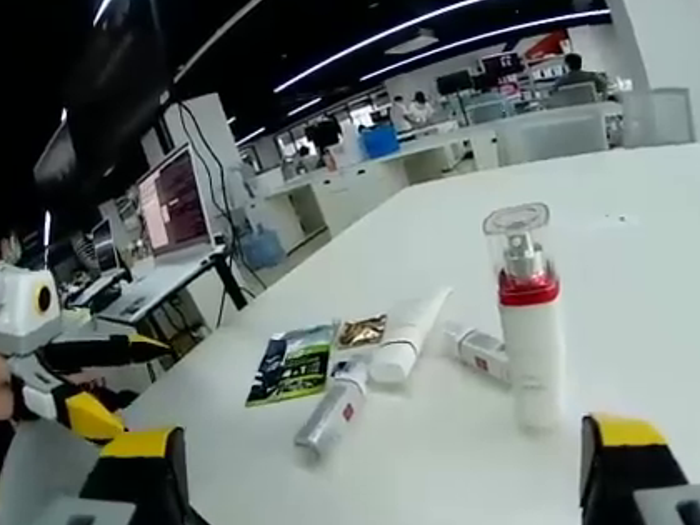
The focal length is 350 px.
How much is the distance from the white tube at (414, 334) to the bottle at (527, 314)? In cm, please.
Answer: 19.2 centimeters
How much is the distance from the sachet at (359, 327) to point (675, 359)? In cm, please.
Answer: 38.2 centimeters
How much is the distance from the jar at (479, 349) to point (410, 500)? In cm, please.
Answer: 14.8 centimeters
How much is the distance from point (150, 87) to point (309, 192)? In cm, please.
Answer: 354.9 centimeters
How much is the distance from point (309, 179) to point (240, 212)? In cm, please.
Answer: 119.4 centimeters
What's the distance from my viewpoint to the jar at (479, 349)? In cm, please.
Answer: 29.4 centimeters
